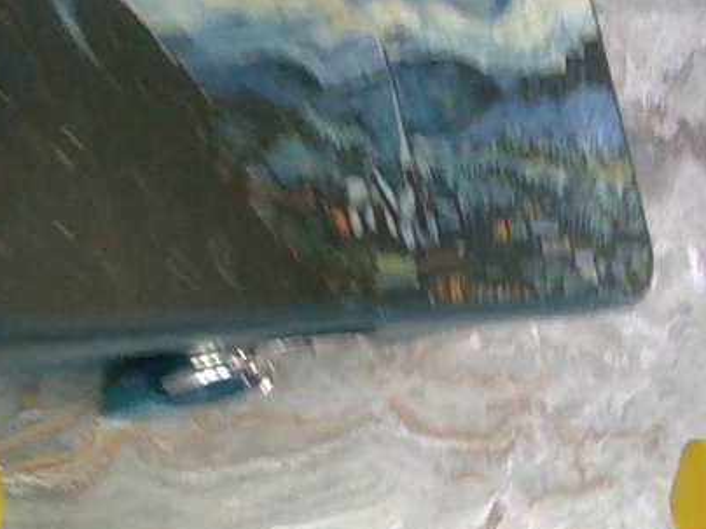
### If the starry night painting at pixel (100,54) were shoved to the left across the picture, would it head toward the edge or the middle? Return JSON.
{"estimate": "the edge"}

### If depth is the z coordinate along the optical axis, pointing away from the lens, is the depth of the metal hasp at pixel (189,377) higher than that of the starry night painting at pixel (100,54)? Return JSON.
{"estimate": "yes"}

### A laser rangefinder at the camera fires one pulse that strikes both the starry night painting at pixel (100,54) and the metal hasp at pixel (189,377). Does the reflection off the starry night painting at pixel (100,54) come back later? Return JSON.
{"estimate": "no"}

